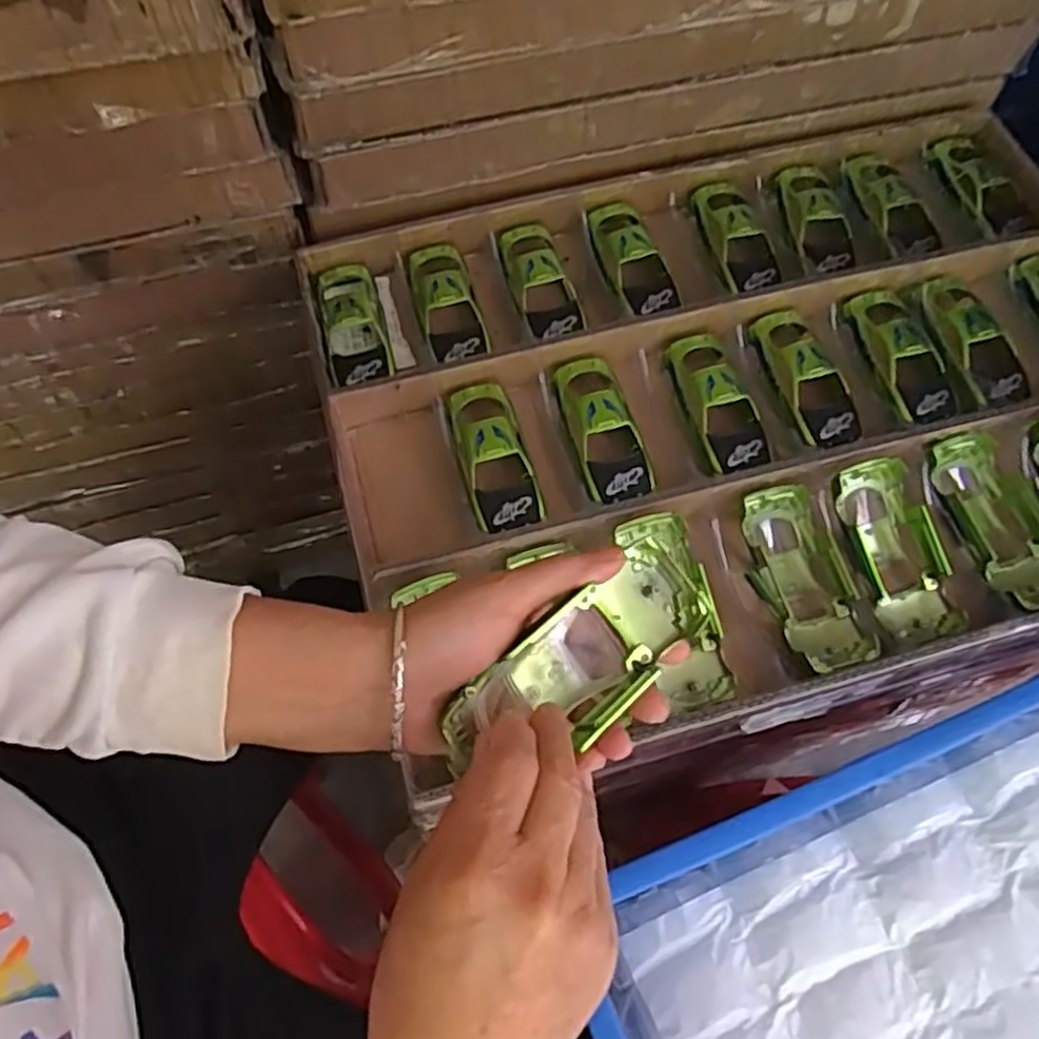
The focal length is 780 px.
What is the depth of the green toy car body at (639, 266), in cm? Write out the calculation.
Opposite edges: (604, 205), (656, 314)
Real size ≈ 10.2 cm
Size in pixels = √((656 - 604)² + (314 - 205)²) = 121 px
Distance = focal length × real size / size in pixels = 780 × 10.2 / 121 = 65.8 cm
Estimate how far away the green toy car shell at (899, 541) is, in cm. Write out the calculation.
Opposite edges: (864, 461), (931, 641)
Real size ≈ 13.4 cm
Size in pixels = √((931 - 864)² + (641 - 461)²) = 192 px
Distance = focal length × real size / size in pixels = 780 × 13.4 / 192 = 54.4 cm
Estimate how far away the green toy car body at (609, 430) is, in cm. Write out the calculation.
Opposite edges: (578, 359), (627, 500)
Real size ≈ 11.3 cm
Size in pixels = √((627 - 578)² + (500 - 359)²) = 149 px
Distance = focal length × real size / size in pixels = 780 × 11.3 / 149 = 59.2 cm
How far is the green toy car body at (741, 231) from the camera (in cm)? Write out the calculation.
Opposite edges: (708, 183), (762, 291)
Real size ≈ 10.2 cm
Size in pixels = √((762 - 708)² + (291 - 183)²) = 121 px
Distance = focal length × real size / size in pixels = 780 × 10.2 / 121 = 65.8 cm
